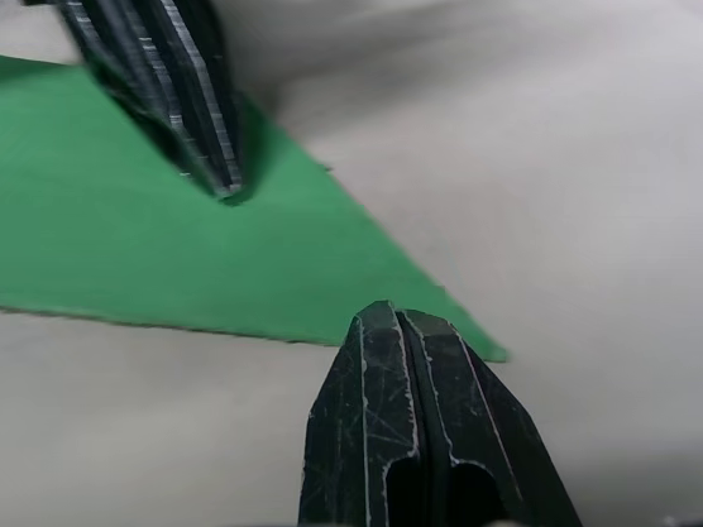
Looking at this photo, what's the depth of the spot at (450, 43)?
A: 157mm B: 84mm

A

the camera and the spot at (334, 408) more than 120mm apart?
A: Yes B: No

B

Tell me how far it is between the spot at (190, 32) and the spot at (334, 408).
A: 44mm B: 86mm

B

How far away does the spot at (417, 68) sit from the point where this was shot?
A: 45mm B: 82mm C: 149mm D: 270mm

C

